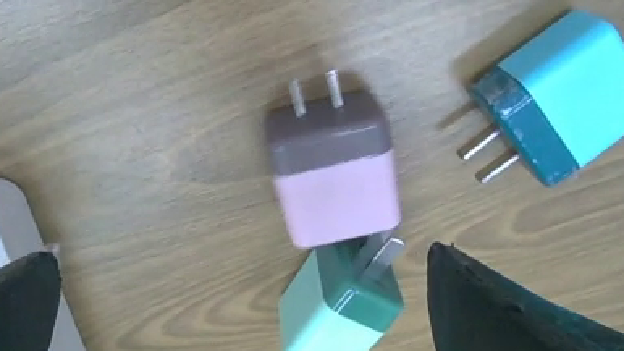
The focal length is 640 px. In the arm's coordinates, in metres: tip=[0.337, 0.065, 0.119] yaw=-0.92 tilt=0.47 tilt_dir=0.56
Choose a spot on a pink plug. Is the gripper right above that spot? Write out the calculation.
Pink plug: at (333, 177)
Going straight down, the gripper lands at: (239, 134)
Gap right in the picture ≈ 0.031 m
Gap up in the picture ≈ -0.006 m
Picture right, in the arm's axes = (cos(yaw), sin(yaw)) = (cos(-0.92), sin(-0.92)) = (0.606, -0.796)
Picture up, in the arm's axes = (-sin(yaw), cos(yaw)) = (0.796, 0.606)
Move = gap right × picture right + gap up × picture up = 0.031 × (0.606, -0.796) + (-0.006) × (0.796, 0.606) = (0.014, -0.028) m
New position = tip + move = (0.337, 0.065) + (0.014, -0.028) = (0.351, 0.037) m
Distance to move = √(0.014² + (-0.028)²) = 0.031 m
Lined up (within 0.02 m)? 0.031 ≥ 0.02, so no
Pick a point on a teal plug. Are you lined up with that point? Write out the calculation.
Teal plug: at (558, 96)
Going straight down, the gripper lands at: (239, 134)
Gap right in the picture ≈ 0.104 m
Gap up in the picture ≈ 0.019 m
Picture right, in the arm's axes = (cos(yaw), sin(yaw)) = (cos(-0.92), sin(-0.92)) = (0.606, -0.796)
Picture up, in the arm's axes = (-sin(yaw), cos(yaw)) = (0.796, 0.606)
Move = gap right × picture right + gap up × picture up = 0.104 × (0.606, -0.796) + 0.019 × (0.796, 0.606) = (0.078, -0.071) m
New position = tip + move = (0.337, 0.065) + (0.078, -0.071) = (0.415, -0.006) m
Distance to move = √(0.078² + (-0.071)²) = 0.105 m
Lined up (within 0.02 m)? 0.105 ≥ 0.02, so no
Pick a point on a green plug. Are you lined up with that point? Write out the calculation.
Green plug: at (338, 316)
Going straight down, the gripper lands at: (239, 134)
Gap right in the picture ≈ 0.032 m
Gap up in the picture ≈ -0.054 m
Picture right, in the arm's axes = (cos(yaw), sin(yaw)) = (cos(-0.92), sin(-0.92)) = (0.606, -0.796)
Picture up, in the arm's axes = (-sin(yaw), cos(yaw)) = (0.796, 0.606)
Move = gap right × picture right + gap up × picture up = 0.032 × (0.606, -0.796) + (-0.054) × (0.796, 0.606) = (-0.024, -0.058) m
New position = tip + move = (0.337, 0.065) + (-0.024, -0.058) = (0.313, 0.007) m
Distance to move = √((-0.024)² + (-0.058)²) = 0.063 m
Lined up (within 0.02 m)? 0.063 ≥ 0.02, so no
